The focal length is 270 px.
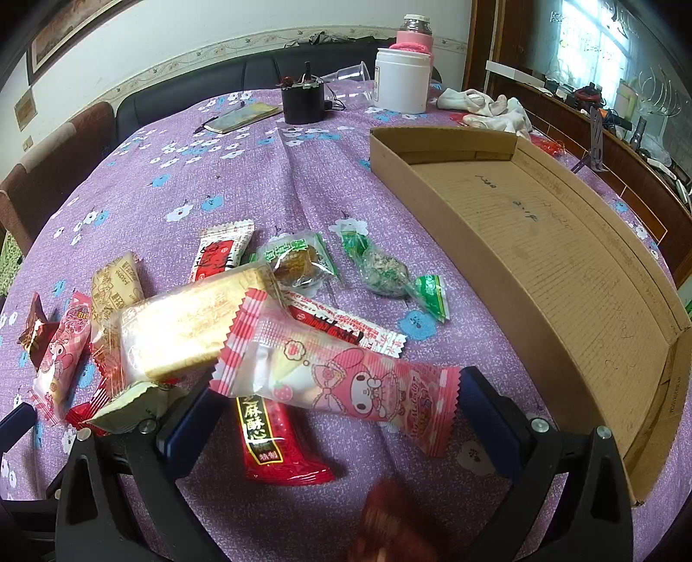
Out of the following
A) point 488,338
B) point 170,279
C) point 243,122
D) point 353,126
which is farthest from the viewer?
point 243,122

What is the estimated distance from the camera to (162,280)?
145 mm

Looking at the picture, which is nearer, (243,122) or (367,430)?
(367,430)

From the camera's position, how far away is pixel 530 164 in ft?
0.764

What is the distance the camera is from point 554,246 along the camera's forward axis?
0.531 ft

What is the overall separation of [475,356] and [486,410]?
0.143 ft

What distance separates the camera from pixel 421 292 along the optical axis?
0.417 ft

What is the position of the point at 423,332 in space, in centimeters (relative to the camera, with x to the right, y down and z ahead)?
(3.9, 2.0, 12.6)

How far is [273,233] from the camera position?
0.546 ft

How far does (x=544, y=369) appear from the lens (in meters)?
0.094

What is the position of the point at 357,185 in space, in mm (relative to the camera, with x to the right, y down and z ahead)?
(10, -82, 198)

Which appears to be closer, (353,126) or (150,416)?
(150,416)

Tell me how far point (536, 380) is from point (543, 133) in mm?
1145

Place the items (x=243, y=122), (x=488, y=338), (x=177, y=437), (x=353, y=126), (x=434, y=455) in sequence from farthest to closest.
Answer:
(x=243, y=122) → (x=353, y=126) → (x=488, y=338) → (x=434, y=455) → (x=177, y=437)

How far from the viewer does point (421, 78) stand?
28.7 cm

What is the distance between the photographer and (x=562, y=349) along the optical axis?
0.263 ft

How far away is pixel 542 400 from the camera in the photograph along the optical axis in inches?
3.87

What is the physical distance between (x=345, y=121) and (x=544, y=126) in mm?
993

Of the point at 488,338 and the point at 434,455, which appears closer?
the point at 434,455

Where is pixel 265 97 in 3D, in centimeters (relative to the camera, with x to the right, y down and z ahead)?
(-15.2, -37.5, 39.9)

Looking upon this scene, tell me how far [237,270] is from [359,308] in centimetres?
6.2

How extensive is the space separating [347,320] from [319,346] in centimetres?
3.4

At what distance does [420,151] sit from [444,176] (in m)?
0.032
